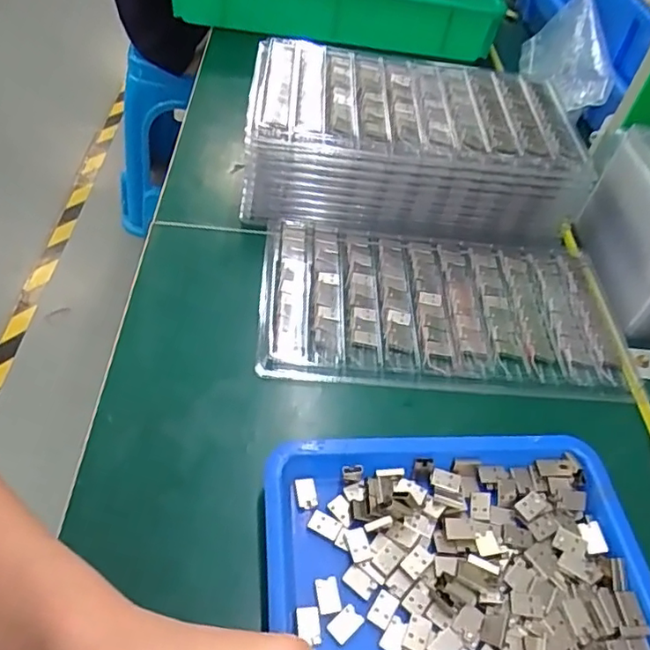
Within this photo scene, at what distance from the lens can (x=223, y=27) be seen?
0.783 metres

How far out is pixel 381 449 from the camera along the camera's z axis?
0.366 m

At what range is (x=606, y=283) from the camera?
0.643m

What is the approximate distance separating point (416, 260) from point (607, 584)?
0.283 metres

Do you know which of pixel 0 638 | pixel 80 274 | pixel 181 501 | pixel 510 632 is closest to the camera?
pixel 0 638

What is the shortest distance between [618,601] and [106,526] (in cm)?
29.6

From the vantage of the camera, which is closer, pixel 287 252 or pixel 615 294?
pixel 287 252

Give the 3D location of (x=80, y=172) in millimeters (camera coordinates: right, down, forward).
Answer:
(-759, -474, 1814)

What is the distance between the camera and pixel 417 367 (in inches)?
17.08

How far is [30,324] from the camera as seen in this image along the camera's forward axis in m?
1.399

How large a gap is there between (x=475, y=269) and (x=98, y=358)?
44.53 inches

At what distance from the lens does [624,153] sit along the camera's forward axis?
1.703ft

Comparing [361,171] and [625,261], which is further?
[625,261]

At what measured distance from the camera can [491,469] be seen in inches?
14.85

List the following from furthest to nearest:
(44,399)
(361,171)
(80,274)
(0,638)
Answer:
(80,274) > (44,399) > (361,171) > (0,638)

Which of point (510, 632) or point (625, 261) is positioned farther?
point (625, 261)

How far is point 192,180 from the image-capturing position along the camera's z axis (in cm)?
58.0

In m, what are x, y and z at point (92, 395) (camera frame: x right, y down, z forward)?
(-0.563, 0.172, 1.417)

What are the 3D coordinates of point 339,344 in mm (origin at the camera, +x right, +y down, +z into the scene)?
(11, 15, 440)

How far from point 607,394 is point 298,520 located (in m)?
0.254

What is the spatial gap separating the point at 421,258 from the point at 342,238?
7.4 centimetres

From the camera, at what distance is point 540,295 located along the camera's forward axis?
1.623 feet

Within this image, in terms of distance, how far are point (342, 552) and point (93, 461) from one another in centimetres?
16.2
